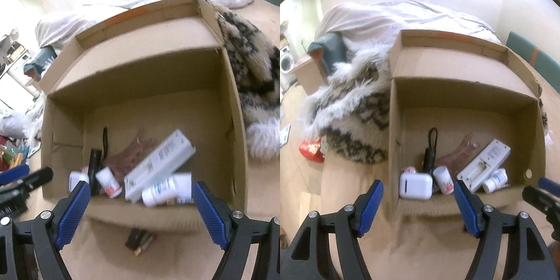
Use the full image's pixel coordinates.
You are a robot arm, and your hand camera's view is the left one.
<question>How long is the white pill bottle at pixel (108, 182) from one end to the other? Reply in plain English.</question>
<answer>It's about 5.1 cm long.</answer>
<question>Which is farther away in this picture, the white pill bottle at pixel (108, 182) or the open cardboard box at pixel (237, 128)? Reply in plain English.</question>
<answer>The white pill bottle is the farther one.</answer>
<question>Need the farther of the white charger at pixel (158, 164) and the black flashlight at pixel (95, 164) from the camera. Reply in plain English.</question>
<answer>Farther: the black flashlight</answer>
